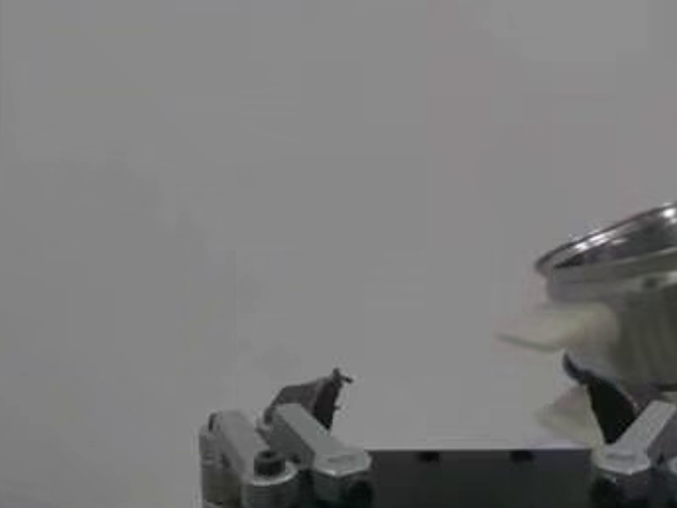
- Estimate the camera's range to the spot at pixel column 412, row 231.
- approx. 27in
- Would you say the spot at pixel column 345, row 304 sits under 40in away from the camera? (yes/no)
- yes
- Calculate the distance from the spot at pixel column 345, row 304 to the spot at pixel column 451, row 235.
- approx. 5in
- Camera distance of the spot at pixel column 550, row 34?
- approx. 26in
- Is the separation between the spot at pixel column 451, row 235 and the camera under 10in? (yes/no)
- no
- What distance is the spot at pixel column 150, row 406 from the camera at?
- approx. 28in
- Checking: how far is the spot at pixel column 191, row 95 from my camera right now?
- approx. 26in
